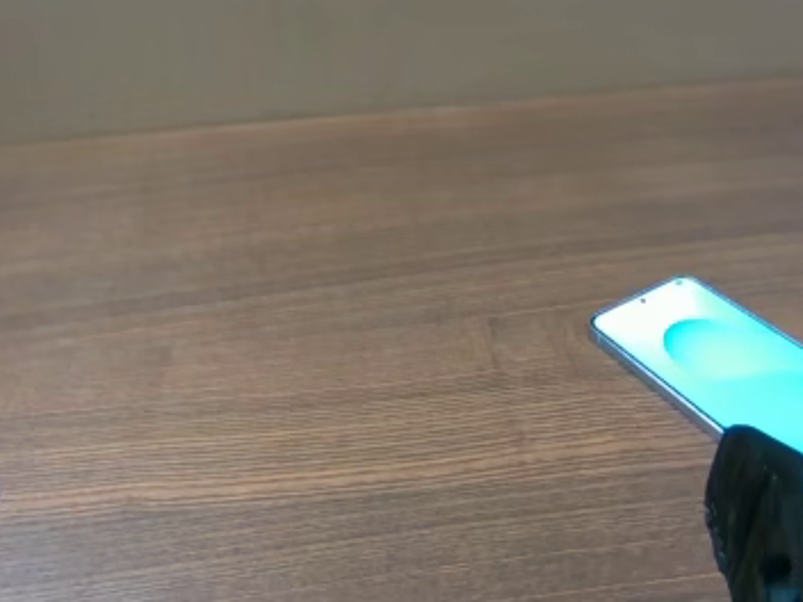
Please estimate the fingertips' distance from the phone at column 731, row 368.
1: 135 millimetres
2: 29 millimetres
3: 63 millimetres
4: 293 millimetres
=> 4
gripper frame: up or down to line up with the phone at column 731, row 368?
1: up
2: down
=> 2
